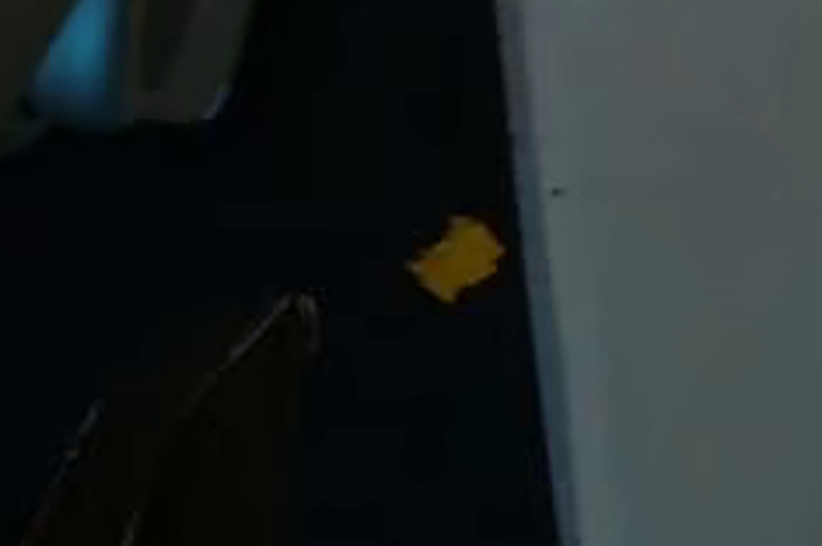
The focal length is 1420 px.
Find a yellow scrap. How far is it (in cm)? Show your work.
Location: (452, 257)
Edges: (429, 291), (491, 229)
Size in the image = √((491 − 429)² + (291 − 229)²) = 88 px
Physical size ≈ 3.9 cm
Depth = focal length × physical size ÷ size in the image = 1420 × 3.9 ÷ 88 = 62.9 cm
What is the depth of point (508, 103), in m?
0.633
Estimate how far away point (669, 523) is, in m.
0.694
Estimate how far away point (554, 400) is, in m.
0.667
